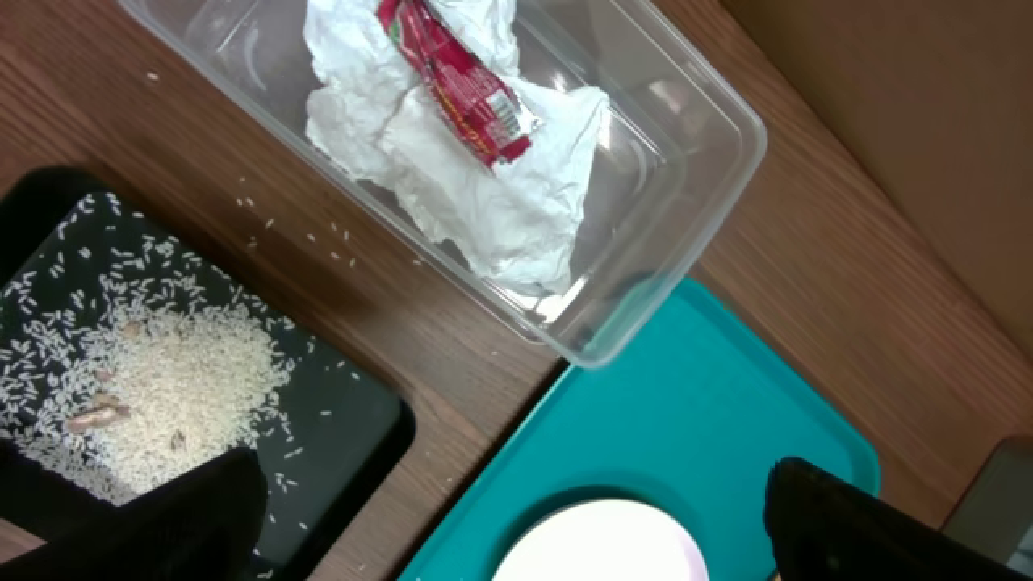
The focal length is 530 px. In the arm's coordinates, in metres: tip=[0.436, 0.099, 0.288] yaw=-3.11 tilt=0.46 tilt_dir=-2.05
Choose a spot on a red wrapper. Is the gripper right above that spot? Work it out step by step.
Red wrapper: pixel (486, 113)
Where the gripper would land: (421, 313)
Error right in the image: about 0.040 m
Error up in the image: about 0.136 m
Image right, in the arm's axes = (cos(yaw), sin(yaw)) = (cos(-3.11), sin(-3.11)) = (-1.000, -0.032)
Image up, in the arm's axes = (-sin(yaw), cos(yaw)) = (0.032, -1.000)
Move = error right * image right + error up * image up = 0.040 * (-1.000, -0.032) + 0.136 * (0.032, -1.000) = (-0.036, -0.137) m
New position = tip + move = (0.436, 0.099) + (-0.036, -0.137) = (0.400, -0.038) m
Length of the move = sqrt((-0.036)^2 + (-0.137)^2) = 0.142 m
Lined up (within 0.02 m)? 0.142 >= 0.02, so no
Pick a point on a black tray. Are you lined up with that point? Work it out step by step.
Black tray: pixel (357, 441)
Where the gripper would land: (421, 313)
Error right in the image: about -0.045 m
Error up in the image: about -0.092 m
Image right, in the arm's axes = (cos(yaw), sin(yaw)) = (cos(-3.11), sin(-3.11)) = (-1.000, -0.032)
Image up, in the arm's axes = (-sin(yaw), cos(yaw)) = (0.032, -1.000)
Move = error right * image right + error up * image up = -0.045 * (-1.000, -0.032) + (-0.092) * (0.032, -1.000) = (0.042, 0.093) m
New position = tip + move = (0.436, 0.099) + (0.042, 0.093) = (0.478, 0.192) m
Length of the move = sqrt(0.042^2 + 0.093^2) = 0.102 m
Lined up (within 0.02 m)? 0.102 >= 0.02, so no
